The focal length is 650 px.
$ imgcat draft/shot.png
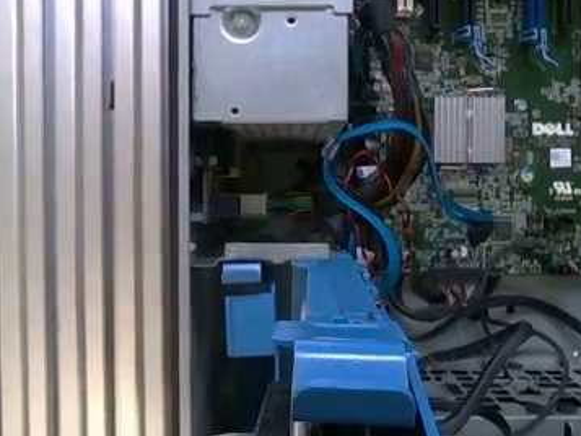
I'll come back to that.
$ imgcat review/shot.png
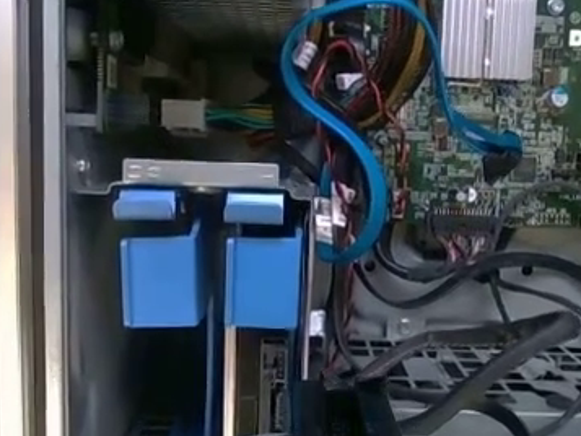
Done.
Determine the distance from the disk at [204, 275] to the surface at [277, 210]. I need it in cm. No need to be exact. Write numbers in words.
three centimetres
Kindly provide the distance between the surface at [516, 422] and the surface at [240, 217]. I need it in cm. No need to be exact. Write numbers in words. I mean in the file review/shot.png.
fourteen centimetres
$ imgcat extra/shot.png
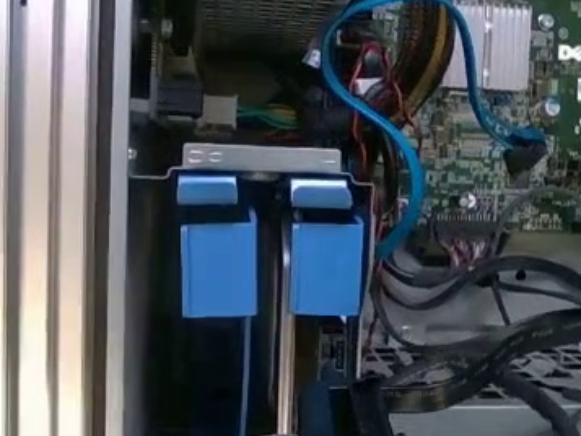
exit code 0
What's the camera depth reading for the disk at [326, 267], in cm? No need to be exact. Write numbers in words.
eighteen centimetres
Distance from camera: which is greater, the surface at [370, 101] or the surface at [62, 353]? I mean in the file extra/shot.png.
the surface at [62, 353]
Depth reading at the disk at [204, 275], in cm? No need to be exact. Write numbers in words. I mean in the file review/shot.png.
nineteen centimetres
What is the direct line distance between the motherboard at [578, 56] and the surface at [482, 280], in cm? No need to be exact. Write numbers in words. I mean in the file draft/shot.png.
fifteen centimetres
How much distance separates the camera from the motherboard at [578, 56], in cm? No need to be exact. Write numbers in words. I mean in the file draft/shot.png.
forty centimetres
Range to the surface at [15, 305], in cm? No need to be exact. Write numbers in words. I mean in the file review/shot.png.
thirty-four centimetres
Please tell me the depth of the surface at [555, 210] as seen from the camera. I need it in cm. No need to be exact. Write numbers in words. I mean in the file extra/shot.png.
thirty-three centimetres
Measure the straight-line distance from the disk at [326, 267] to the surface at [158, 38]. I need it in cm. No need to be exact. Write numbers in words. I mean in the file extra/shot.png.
eight centimetres
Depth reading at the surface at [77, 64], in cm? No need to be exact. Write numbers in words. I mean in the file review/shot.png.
eighteen centimetres
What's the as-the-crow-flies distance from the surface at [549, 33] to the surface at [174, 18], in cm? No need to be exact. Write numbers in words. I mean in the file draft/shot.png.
twenty-six centimetres
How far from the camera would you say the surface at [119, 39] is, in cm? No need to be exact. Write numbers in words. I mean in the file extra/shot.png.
sixteen centimetres
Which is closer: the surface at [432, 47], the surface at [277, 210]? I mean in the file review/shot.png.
the surface at [277, 210]
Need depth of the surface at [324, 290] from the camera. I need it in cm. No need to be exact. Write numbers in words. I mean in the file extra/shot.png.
eighteen centimetres
